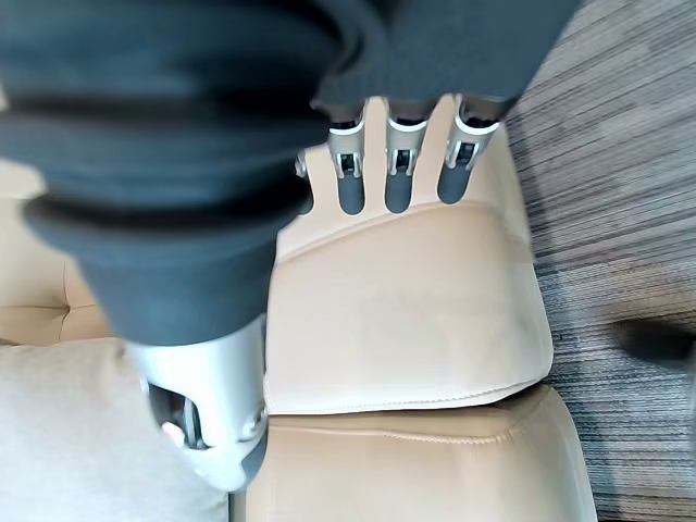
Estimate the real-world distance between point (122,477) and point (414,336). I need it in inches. Roughly 13.7 inches in a straight line.
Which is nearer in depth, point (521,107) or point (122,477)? It's point (122,477).
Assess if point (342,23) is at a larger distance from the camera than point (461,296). no
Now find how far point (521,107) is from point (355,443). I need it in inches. Roughly 26.3 inches.
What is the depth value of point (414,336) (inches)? Approximately 12.7 inches.
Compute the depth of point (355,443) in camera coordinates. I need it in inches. 13.9 inches.
